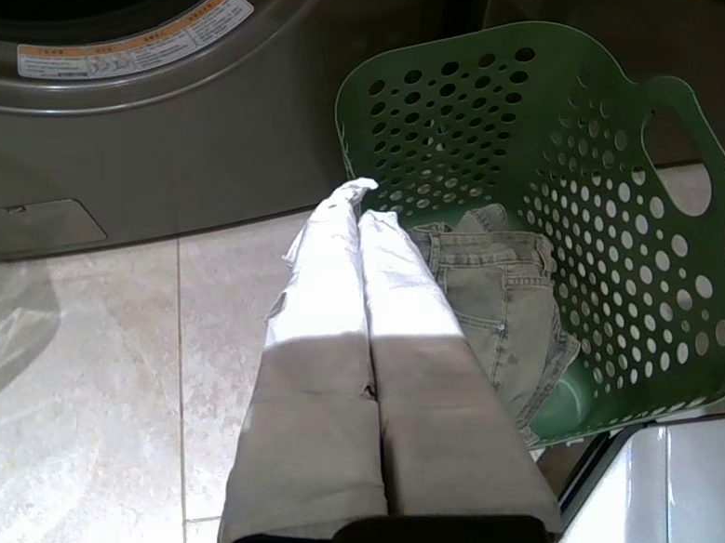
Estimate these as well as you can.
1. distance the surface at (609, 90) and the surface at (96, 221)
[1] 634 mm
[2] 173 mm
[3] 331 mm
[1] 634 mm
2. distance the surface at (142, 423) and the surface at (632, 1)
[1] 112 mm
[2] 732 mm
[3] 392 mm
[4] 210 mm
[2] 732 mm
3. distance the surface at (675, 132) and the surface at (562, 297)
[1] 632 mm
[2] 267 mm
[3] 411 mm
[2] 267 mm
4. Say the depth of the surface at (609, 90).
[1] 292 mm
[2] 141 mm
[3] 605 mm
[3] 605 mm
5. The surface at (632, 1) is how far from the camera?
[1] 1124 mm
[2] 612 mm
[2] 612 mm
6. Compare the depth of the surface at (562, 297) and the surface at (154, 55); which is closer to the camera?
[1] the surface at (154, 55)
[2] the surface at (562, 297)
[1] the surface at (154, 55)
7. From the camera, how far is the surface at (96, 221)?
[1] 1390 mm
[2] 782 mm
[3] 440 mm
[2] 782 mm
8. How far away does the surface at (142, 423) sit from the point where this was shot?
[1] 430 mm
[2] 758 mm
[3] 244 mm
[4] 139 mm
[2] 758 mm
